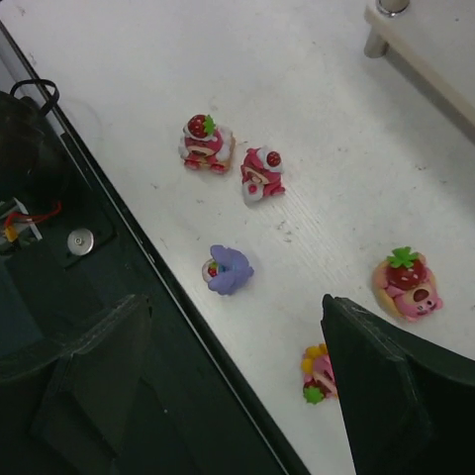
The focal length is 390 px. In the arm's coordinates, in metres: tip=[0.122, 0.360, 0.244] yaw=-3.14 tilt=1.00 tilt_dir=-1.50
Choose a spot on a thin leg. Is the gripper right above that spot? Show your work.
Thin leg: pixel (376, 47)
Where the gripper would land: (259, 287)
Gap right in the image ~ 0.120 m
Gap up in the image ~ 0.244 m
Image right, in the arm's axes = (cos(yaw), sin(yaw)) = (cos(-3.14), sin(-3.14)) = (-1.000, -0.002)
Image up, in the arm's axes = (-sin(yaw), cos(yaw)) = (0.002, -1.000)
Move = gap right * image right + gap up * image up = 0.120 * (-1.000, -0.002) + 0.244 * (0.002, -1.000) = (-0.120, -0.244) m
New position = tip + move = (0.122, 0.360) + (-0.120, -0.244) = (0.002, 0.116) m
Distance to move = sqrt((-0.120)**2 + (-0.244)**2) = 0.272 m
Lined up (within 0.02 m)? 0.272 >= 0.02, so no
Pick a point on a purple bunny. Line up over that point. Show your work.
Purple bunny: pixel (227, 271)
Where the gripper would land: (259, 287)
Gap right in the image ~ -0.025 m
Gap up in the image ~ 0.012 m
Image right, in the arm's axes = (cos(yaw), sin(yaw)) = (cos(-3.14), sin(-3.14)) = (-1.000, -0.002)
Image up, in the arm's axes = (-sin(yaw), cos(yaw)) = (0.002, -1.000)
Move = gap right * image right + gap up * image up = -0.025 * (-1.000, -0.002) + 0.012 * (0.002, -1.000) = (0.025, -0.012) m
New position = tip + move = (0.122, 0.360) + (0.025, -0.012) = (0.147, 0.348) m
Distance to move = sqrt(0.025**2 + (-0.012)**2) = 0.028 m
Already lined up (within 0.02 m)? 0.028 >= 0.02, so no
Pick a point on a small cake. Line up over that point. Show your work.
Small cake: pixel (207, 142)
Where the gripper would land: (259, 287)
Gap right in the image ~ -0.047 m
Gap up in the image ~ 0.133 m
Image right, in the arm's axes = (cos(yaw), sin(yaw)) = (cos(-3.14), sin(-3.14)) = (-1.000, -0.002)
Image up, in the arm's axes = (-sin(yaw), cos(yaw)) = (0.002, -1.000)
Move = gap right * image right + gap up * image up = -0.047 * (-1.000, -0.002) + 0.133 * (0.002, -1.000) = (0.047, -0.133) m
New position = tip + move = (0.122, 0.360) + (0.047, -0.133) = (0.169, 0.227) m
Distance to move = sqrt(0.047**2 + (-0.133)**2) = 0.141 m
Already lined up (within 0.02 m)? 0.141 >= 0.02, so no
